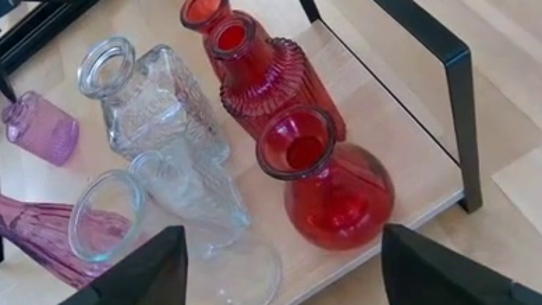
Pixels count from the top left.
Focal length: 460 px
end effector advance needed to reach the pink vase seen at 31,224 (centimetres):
17.6
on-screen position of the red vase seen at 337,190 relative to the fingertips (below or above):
above
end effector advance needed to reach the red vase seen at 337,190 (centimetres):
14.4
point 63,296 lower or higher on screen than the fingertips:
lower
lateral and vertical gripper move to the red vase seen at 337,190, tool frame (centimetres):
4.3 to the right, 4.6 down
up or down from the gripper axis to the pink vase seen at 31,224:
down
